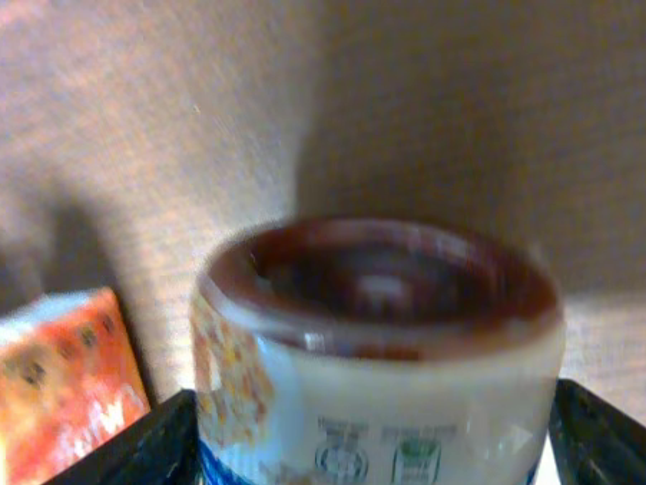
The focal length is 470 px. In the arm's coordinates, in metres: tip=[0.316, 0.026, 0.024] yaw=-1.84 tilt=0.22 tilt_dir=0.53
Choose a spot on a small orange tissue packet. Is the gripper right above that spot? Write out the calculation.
Small orange tissue packet: at (30, 388)
Going straight down, the gripper lands at: (389, 346)
Error right in the image ≈ -0.079 m
Error up in the image ≈ 0.000 m
Image right, in the arm's axes = (cos(yaw), sin(yaw)) = (cos(-1.84), sin(-1.84)) = (-0.266, -0.964)
Image up, in the arm's axes = (-sin(yaw), cos(yaw)) = (0.964, -0.266)
Move = error right × image right + error up × image up = -0.079 × (-0.266, -0.964) + 0.000 × (0.964, -0.266) = (0.021, 0.076) m
New position = tip + move = (0.316, 0.026) + (0.021, 0.076) = (0.337, 0.102) m
Distance to move = √(0.021² + 0.076²) = 0.079 m
Lined up (within 0.02 m)? 0.079 ≥ 0.02, so no
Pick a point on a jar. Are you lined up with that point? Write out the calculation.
Jar: at (447, 368)
Going straight down, the gripper lands at: (389, 346)
Error right in the image ≈ 0.016 m
Error up in the image ≈ 0.026 m (measured in the arm's xy plane; from this camera angle, the point appears below the landing spot)
Image right, in the arm's axes = (cos(yaw), sin(yaw)) = (cos(-1.84), sin(-1.84)) = (-0.266, -0.964)
Image up, in the arm's axes = (-sin(yaw), cos(yaw)) = (0.964, -0.266)
Move = error right × image right + error up × image up = 0.016 × (-0.266, -0.964) + 0.026 × (0.964, -0.266) = (0.021, -0.022) m
New position = tip + move = (0.316, 0.026) + (0.021, -0.022) = (0.337, 0.004) m
Distance to move = √(0.021² + (-0.022)²) = 0.030 m
Lined up (within 0.02 m)? 0.030 ≥ 0.02, so no
